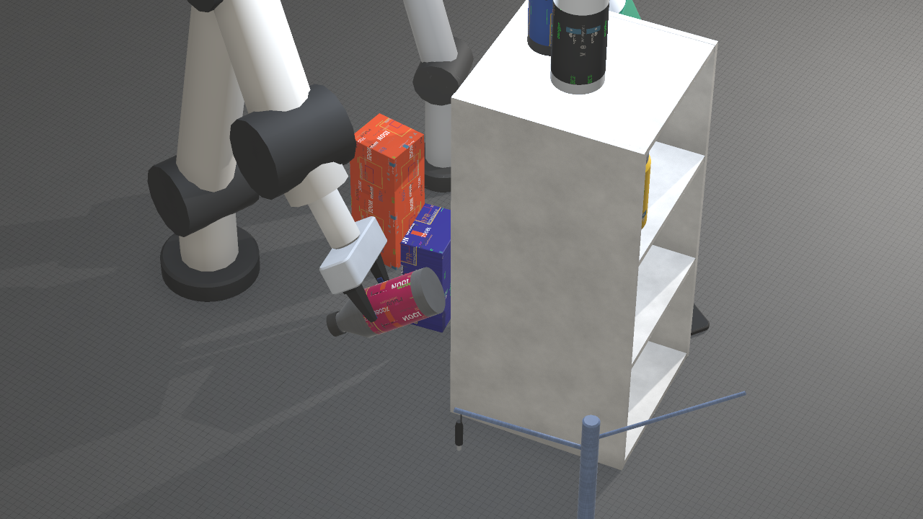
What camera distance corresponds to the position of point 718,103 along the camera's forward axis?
3.80m

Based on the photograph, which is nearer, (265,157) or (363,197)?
(265,157)

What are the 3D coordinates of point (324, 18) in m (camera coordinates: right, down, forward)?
(-0.220, -0.388, 3.960)

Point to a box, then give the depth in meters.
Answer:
(388, 180), 3.409 meters

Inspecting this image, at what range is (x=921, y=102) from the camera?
3805 millimetres

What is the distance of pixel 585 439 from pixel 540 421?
345 millimetres

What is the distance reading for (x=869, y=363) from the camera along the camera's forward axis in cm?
337.7

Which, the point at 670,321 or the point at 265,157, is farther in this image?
the point at 670,321

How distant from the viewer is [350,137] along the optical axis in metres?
3.02

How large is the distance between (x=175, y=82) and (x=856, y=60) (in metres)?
1.07

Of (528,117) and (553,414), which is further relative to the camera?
(553,414)

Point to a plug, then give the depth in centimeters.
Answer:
(458,435), 290.9 centimeters

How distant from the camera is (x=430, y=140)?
360.5cm

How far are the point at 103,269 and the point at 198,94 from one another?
0.43 m

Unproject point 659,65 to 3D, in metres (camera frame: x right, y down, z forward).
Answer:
(0.241, -0.236, 2.994)

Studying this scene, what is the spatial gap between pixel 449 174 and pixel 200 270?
41.0cm

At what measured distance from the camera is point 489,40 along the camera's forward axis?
12.859ft

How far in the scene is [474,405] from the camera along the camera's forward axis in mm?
3275

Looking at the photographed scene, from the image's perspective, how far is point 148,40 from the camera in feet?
12.85
